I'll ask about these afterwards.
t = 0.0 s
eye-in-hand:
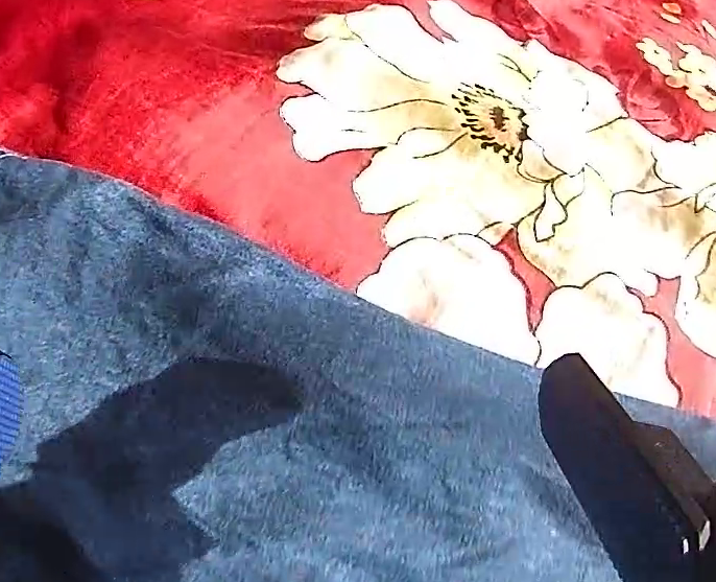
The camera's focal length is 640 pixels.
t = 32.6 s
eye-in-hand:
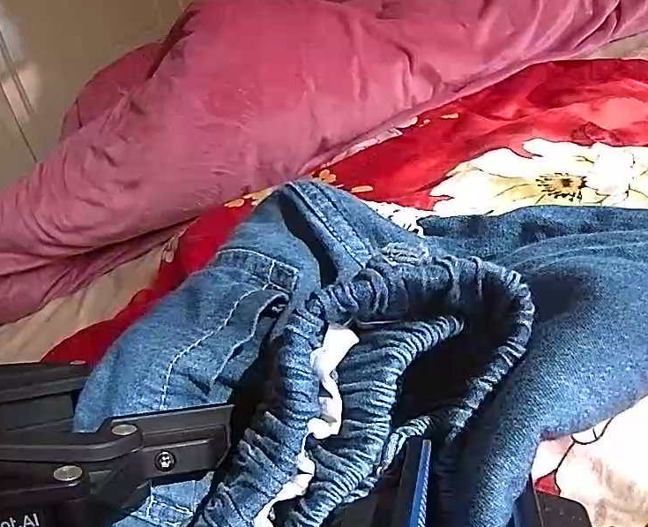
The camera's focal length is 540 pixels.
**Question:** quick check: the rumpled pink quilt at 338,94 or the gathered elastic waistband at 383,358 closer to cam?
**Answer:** gathered elastic waistband

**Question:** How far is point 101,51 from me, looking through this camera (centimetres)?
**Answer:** 205.9

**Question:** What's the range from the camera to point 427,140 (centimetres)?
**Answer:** 49.3

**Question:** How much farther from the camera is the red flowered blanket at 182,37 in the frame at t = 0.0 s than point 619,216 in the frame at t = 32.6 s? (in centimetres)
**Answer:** 7.3

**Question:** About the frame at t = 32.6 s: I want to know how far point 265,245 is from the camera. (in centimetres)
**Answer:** 18.8

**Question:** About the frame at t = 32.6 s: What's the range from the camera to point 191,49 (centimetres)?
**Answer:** 48.1

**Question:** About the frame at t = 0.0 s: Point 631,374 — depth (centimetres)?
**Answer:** 18.9

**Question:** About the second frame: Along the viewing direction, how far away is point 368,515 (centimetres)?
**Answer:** 8.6

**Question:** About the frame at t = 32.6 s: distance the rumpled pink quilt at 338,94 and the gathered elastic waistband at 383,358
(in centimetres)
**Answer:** 44.6

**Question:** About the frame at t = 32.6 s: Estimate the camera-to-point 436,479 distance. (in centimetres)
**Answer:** 10.5

